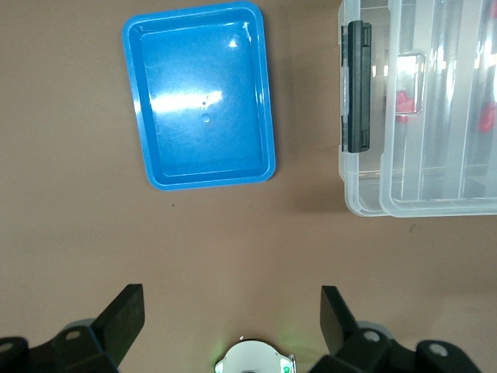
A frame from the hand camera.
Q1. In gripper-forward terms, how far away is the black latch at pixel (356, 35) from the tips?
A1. 26.7 cm

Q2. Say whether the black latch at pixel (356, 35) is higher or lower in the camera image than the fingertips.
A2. higher

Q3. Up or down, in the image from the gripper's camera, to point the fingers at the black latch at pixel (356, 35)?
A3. up

